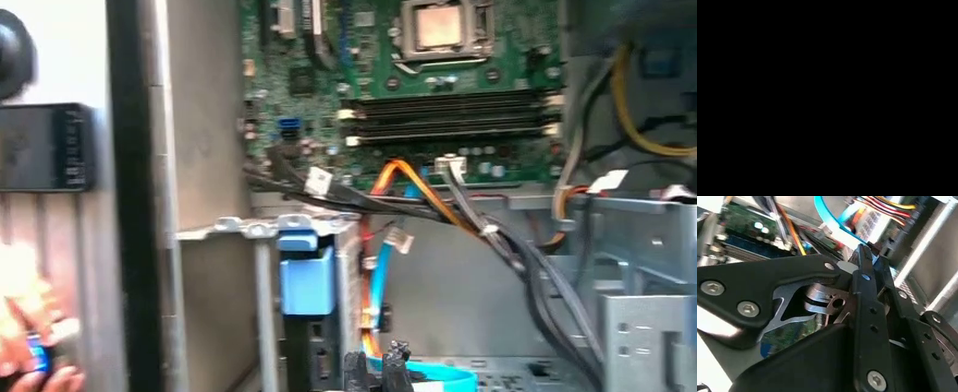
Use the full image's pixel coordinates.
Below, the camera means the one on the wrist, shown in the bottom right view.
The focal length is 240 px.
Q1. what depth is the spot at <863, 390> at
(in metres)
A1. ~0.060 metres

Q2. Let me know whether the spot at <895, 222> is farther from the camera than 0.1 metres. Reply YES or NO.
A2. YES

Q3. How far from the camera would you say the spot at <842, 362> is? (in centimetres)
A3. ~7.4 centimetres

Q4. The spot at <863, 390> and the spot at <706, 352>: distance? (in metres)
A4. ~0.045 metres

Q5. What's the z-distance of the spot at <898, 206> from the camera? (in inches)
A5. ~6.7 inches

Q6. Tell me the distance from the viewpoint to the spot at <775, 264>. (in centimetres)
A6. ~9.8 centimetres

